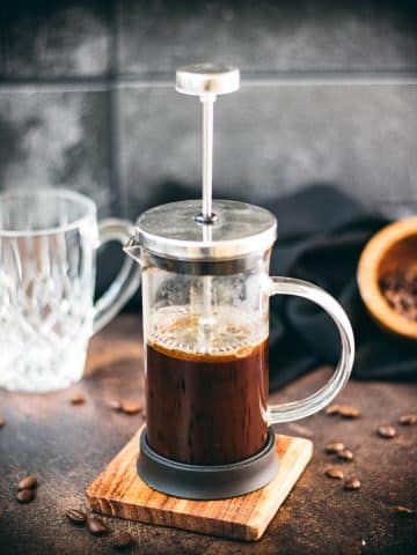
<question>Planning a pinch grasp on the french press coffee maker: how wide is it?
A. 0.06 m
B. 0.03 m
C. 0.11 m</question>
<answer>C</answer>
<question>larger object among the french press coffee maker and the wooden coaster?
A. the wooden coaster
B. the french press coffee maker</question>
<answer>B</answer>
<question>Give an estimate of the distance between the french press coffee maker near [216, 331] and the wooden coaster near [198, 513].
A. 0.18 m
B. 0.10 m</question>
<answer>B</answer>
